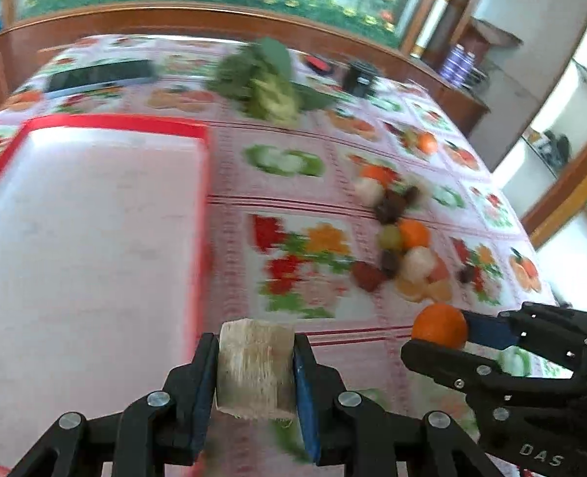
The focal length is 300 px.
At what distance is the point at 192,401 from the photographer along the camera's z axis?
7.2 centimetres

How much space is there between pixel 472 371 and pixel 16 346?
25.5 centimetres

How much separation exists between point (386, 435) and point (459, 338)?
0.104m

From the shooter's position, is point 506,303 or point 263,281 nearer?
point 263,281

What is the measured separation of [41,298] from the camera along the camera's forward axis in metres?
0.146

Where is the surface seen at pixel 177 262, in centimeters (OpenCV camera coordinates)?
(-8.0, 1.6, 20.0)

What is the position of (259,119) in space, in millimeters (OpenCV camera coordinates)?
(-38, -148, 351)

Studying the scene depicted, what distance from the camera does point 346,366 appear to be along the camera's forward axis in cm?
19.7

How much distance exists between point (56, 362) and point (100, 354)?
0.031 metres

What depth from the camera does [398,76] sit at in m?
1.321

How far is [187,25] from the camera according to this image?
0.920 m

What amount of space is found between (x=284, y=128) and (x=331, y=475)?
1.152 ft

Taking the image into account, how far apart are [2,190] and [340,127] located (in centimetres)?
41.1

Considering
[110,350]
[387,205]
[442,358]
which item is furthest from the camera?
[387,205]

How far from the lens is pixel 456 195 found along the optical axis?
1.350 ft

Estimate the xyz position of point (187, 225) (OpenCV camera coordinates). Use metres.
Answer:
(-0.081, -0.011, 0.222)

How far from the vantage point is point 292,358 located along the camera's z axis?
103mm

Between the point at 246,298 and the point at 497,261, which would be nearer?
the point at 246,298

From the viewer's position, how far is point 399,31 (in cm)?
116.9

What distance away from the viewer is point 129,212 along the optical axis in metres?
0.211

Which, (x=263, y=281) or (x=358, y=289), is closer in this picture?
(x=263, y=281)

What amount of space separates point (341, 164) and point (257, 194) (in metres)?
0.124

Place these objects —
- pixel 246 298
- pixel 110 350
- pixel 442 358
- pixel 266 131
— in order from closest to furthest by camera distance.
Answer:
pixel 442 358 < pixel 110 350 < pixel 246 298 < pixel 266 131
